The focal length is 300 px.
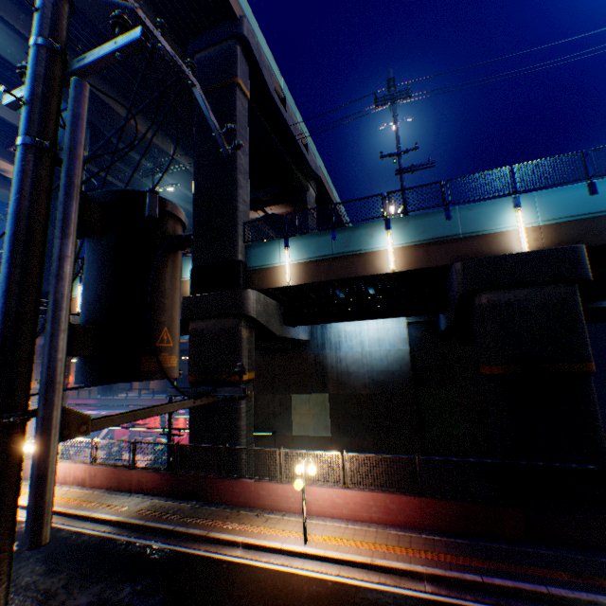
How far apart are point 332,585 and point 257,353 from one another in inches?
710

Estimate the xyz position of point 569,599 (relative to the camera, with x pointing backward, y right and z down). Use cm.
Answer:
(-701, 617, 687)

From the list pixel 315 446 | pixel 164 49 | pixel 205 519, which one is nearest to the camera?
pixel 164 49

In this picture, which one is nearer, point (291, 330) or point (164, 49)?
point (164, 49)

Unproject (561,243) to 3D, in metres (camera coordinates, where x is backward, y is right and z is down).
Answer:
(-11.75, 10.01, -2.29)

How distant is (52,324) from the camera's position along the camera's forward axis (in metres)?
1.97

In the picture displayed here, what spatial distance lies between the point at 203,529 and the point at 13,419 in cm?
1144

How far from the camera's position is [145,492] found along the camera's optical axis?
13555mm

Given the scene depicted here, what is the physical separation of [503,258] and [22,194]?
13551 millimetres

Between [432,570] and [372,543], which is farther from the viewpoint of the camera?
[372,543]

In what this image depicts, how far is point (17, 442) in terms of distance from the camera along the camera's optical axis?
180cm

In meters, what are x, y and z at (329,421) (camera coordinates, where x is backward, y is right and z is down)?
(-22.30, 1.99, 8.74)

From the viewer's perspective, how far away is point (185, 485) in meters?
13.0

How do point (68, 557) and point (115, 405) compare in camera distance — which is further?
point (115, 405)

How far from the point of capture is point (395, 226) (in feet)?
45.8

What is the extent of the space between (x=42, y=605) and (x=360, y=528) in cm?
891

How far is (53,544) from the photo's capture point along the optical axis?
1041cm

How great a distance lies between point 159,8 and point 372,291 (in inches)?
801

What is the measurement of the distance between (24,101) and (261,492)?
42.9 feet

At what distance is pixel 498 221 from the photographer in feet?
41.2

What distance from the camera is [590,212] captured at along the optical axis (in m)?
11.6

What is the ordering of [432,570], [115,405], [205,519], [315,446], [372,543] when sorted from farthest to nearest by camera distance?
[115,405] > [315,446] > [205,519] > [372,543] > [432,570]

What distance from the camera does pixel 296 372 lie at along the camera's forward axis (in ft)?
77.8
